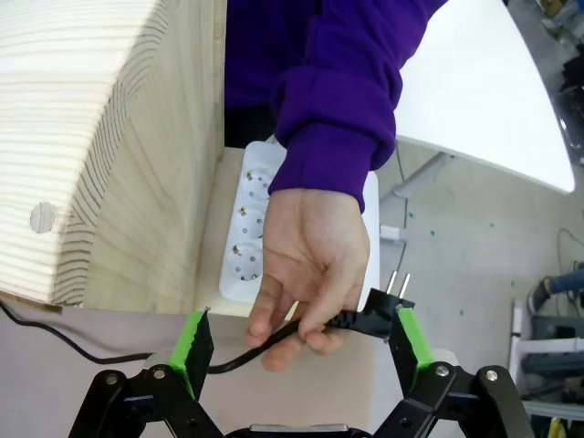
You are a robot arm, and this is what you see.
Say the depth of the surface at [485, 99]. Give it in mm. Seen from the camera, the surface at [485, 99] lies at a depth of 630 mm.
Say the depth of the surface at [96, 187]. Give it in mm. Seen from the camera, the surface at [96, 187] lies at a depth of 83 mm.
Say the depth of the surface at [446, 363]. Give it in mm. Seen from the camera, the surface at [446, 363] lies at a depth of 94 mm.
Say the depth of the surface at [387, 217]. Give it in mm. Seen from the camera, the surface at [387, 217] lies at a depth of 1510 mm.
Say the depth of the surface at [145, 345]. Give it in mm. Seen from the camera, the surface at [145, 345] lies at a depth of 359 mm.
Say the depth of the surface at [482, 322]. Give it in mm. Seen from the camera, the surface at [482, 322] lies at a depth of 1439 mm.
